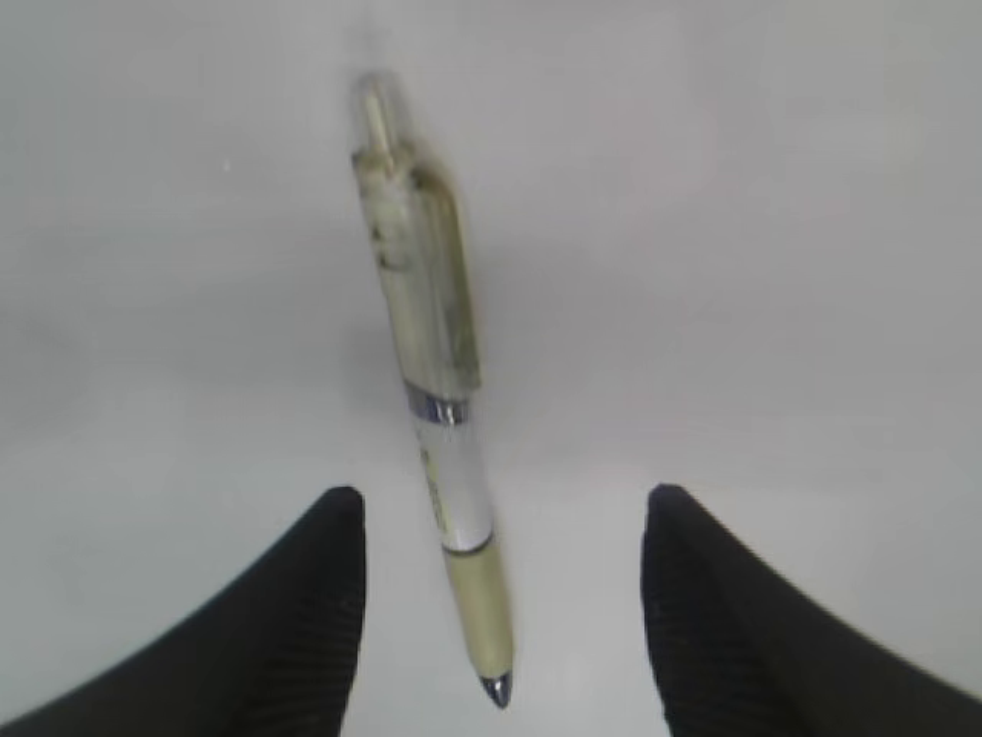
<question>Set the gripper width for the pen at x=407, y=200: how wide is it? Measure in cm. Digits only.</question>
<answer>1.4</answer>
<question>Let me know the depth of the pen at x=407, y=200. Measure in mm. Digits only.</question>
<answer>128</answer>
